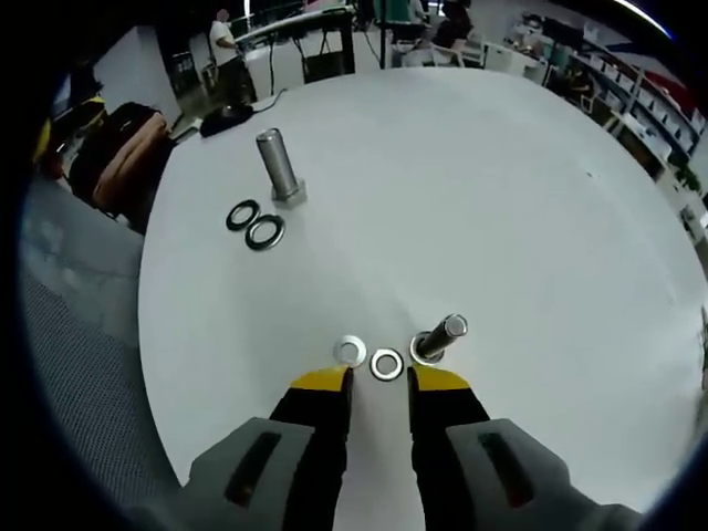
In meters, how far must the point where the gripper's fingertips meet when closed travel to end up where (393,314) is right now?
0.03

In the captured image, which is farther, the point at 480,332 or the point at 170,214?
the point at 170,214

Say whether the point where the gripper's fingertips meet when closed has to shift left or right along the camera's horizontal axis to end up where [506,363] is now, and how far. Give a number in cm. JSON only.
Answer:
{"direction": "right", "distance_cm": 7.5}

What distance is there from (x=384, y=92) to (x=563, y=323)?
41.7 centimetres

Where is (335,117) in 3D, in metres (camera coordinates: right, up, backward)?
(-0.046, 0.204, -0.278)

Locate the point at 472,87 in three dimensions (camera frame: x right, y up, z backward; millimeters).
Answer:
(228, 389, -369)

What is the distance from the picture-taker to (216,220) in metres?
0.19

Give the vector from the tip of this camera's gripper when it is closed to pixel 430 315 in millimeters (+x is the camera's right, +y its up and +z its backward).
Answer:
(27, 23, -13)

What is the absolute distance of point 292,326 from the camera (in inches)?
5.52

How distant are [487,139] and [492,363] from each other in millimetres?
264

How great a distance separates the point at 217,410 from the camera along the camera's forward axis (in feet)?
0.36

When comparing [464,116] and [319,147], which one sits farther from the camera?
[464,116]

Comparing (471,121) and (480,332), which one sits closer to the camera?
(480,332)

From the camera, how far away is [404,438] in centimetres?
10.4

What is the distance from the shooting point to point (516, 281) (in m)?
0.15

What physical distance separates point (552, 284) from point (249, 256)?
24.3cm

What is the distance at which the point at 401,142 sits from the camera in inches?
9.29

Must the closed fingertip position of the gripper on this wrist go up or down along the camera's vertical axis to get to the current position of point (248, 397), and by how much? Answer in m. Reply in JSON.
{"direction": "down", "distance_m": 0.029}

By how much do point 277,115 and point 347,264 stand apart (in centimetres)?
31.3

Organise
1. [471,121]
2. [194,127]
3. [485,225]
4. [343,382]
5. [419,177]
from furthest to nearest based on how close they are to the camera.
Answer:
[194,127] > [471,121] > [419,177] > [485,225] > [343,382]

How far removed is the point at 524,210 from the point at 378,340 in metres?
0.18

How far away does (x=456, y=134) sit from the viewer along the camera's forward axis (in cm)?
24.8

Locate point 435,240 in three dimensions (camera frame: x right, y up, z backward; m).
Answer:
(0.049, 0.018, -0.168)

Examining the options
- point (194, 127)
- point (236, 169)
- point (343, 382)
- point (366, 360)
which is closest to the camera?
point (343, 382)

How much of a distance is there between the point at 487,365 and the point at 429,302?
0.183 ft

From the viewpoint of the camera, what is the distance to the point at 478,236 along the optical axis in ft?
0.55

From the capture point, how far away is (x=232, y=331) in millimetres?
139
